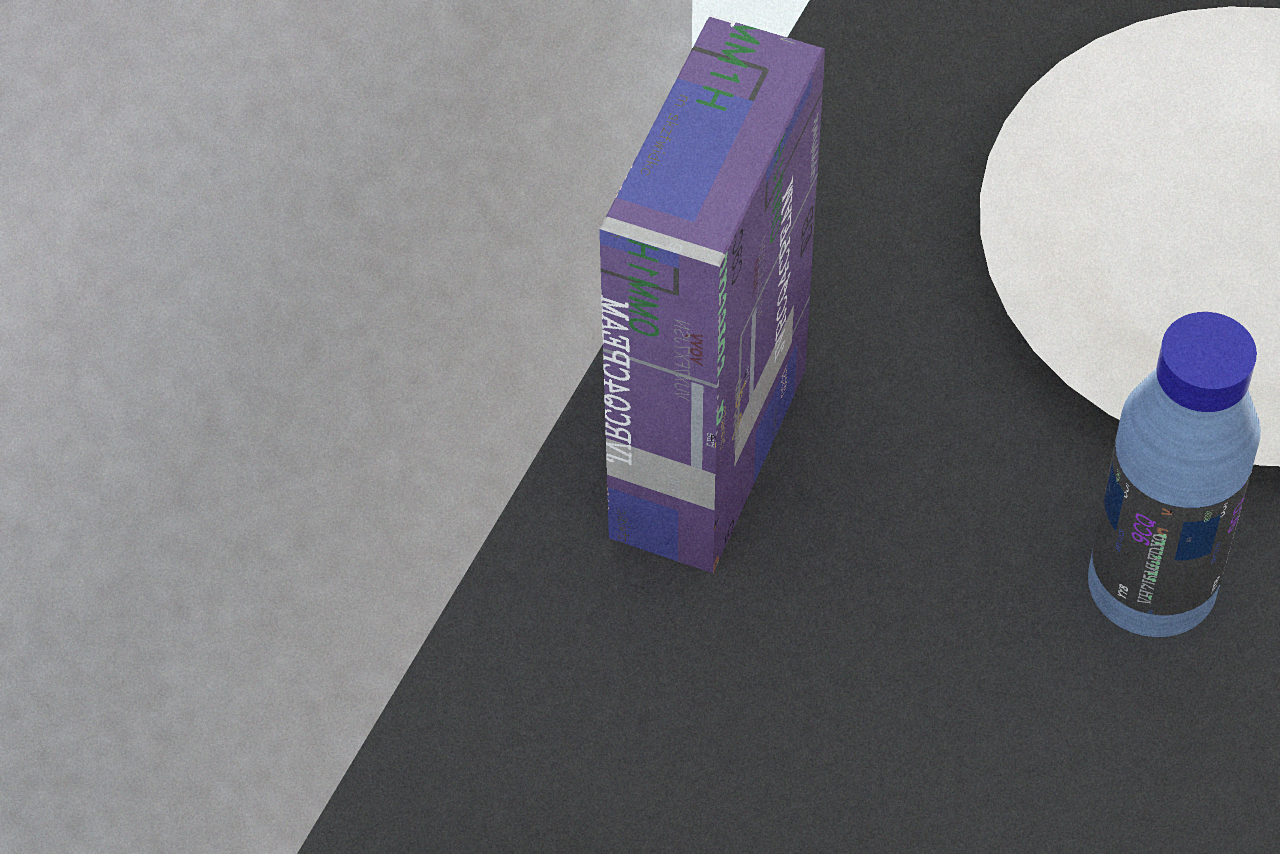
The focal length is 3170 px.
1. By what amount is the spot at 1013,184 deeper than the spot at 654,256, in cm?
21.9
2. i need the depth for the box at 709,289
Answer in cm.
98.2
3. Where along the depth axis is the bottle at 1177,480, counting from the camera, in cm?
102.4
